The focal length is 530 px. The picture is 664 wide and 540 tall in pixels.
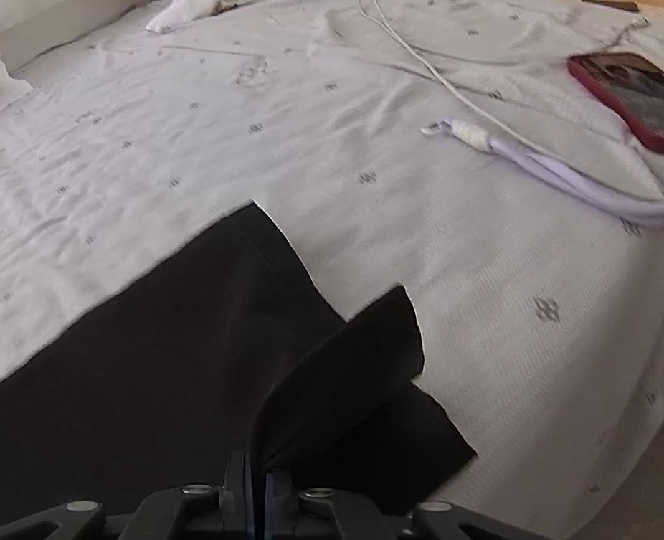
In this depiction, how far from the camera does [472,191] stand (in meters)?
0.29

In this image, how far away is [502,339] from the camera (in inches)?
8.41

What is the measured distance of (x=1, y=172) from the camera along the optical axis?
0.61 meters

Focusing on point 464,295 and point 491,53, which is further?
point 491,53

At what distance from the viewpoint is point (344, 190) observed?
32.7cm

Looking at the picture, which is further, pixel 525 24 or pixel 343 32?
pixel 343 32

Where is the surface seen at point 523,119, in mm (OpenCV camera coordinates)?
(127, -100, 328)

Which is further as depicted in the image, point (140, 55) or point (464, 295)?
point (140, 55)

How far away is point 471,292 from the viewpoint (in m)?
0.24

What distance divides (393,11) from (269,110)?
264 millimetres

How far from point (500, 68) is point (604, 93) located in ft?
0.32

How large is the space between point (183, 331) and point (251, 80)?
360mm

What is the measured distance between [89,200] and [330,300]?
11.53 inches

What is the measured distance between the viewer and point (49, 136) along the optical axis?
25.81 inches

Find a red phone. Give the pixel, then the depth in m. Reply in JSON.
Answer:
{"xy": [650, 102], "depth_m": 0.314}

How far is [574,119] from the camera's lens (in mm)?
313

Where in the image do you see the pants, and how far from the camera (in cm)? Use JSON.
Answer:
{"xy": [122, 396], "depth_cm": 23.7}

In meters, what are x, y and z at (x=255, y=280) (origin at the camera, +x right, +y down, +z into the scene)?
(-0.038, 0.005, 0.266)

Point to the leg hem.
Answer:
(359, 360)

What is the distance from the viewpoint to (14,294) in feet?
1.18
